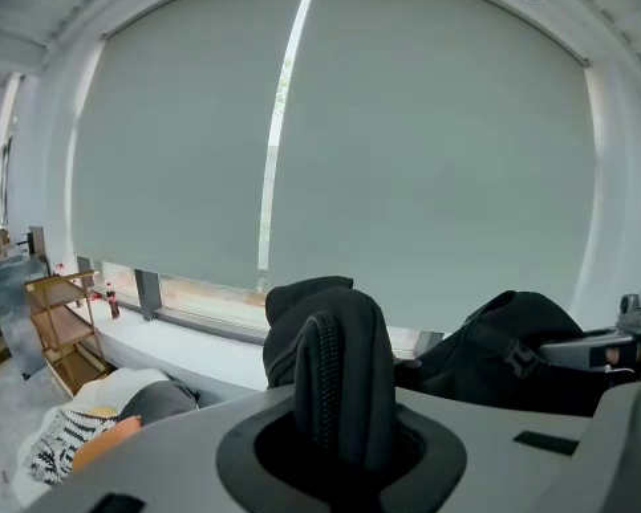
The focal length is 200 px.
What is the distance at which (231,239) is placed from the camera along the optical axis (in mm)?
795

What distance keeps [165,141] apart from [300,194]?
714 millimetres

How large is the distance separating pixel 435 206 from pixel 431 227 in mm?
83

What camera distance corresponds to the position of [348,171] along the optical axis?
0.71 metres

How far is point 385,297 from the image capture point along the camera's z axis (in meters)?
0.77

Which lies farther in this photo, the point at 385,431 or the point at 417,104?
the point at 417,104

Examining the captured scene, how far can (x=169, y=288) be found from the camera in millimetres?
1166

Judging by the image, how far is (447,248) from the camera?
71.2cm

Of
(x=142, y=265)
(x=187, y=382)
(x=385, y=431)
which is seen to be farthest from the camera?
(x=142, y=265)

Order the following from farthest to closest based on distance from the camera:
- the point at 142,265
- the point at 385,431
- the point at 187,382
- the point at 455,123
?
the point at 142,265 → the point at 187,382 → the point at 455,123 → the point at 385,431

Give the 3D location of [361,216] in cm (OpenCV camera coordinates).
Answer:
(15.1, -14.9, 73.1)

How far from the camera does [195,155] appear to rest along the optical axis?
2.464ft

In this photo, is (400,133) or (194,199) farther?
(194,199)

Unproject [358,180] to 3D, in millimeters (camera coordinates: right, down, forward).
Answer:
(138, -278, 711)

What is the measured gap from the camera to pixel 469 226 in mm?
688

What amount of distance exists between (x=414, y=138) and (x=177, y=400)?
133.7 centimetres

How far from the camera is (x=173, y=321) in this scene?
1.03 meters

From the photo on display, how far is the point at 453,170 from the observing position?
2.172 ft

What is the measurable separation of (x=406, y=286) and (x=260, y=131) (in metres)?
0.84

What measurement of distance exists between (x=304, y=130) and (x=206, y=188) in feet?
1.50

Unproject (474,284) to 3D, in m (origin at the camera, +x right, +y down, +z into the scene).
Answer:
(0.659, 0.104, 0.720)

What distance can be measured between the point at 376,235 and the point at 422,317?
0.41m

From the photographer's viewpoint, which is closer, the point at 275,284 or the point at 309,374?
the point at 309,374
